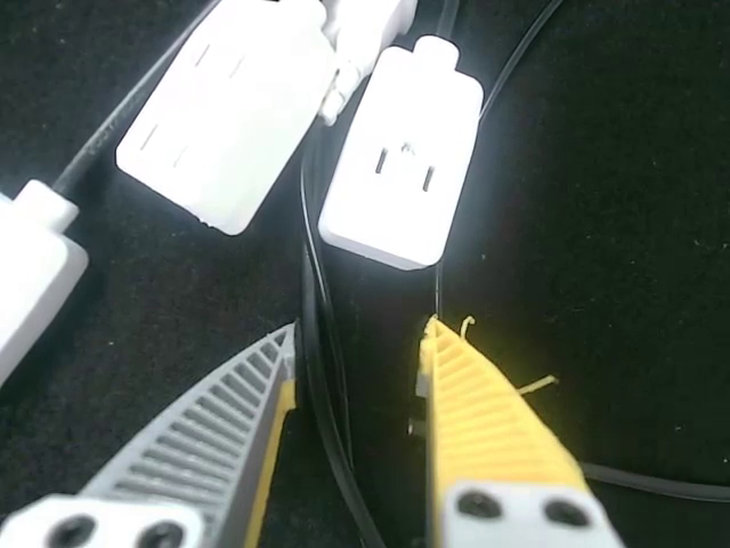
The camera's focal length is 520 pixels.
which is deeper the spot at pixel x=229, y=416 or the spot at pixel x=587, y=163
The spot at pixel x=587, y=163.
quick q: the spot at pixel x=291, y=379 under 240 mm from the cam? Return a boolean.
True
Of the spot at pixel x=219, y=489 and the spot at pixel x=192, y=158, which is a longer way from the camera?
The spot at pixel x=192, y=158.
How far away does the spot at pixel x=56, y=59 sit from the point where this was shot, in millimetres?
135 mm.
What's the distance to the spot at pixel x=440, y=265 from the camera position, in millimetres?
147 mm.
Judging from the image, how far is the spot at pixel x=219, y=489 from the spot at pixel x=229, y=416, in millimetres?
17 mm.
